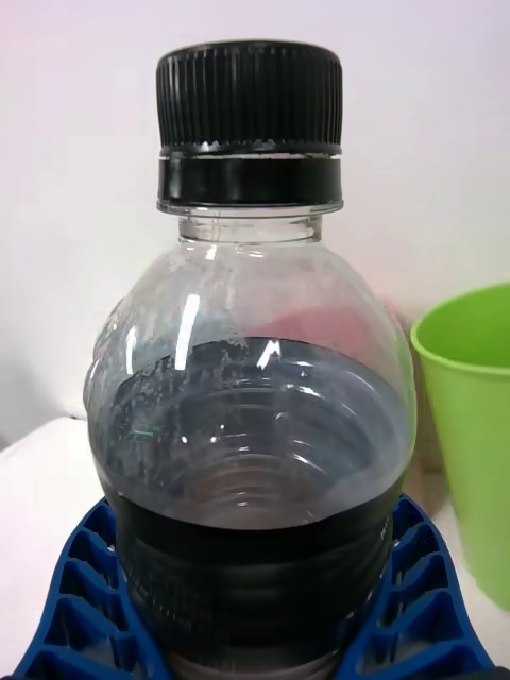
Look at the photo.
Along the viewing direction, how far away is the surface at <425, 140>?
0.345 m

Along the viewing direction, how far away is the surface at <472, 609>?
0.334 m

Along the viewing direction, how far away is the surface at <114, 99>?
0.504 m

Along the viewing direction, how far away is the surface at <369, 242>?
0.411 m

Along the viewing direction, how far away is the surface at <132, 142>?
0.521 m

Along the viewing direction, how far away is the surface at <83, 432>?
0.944 m

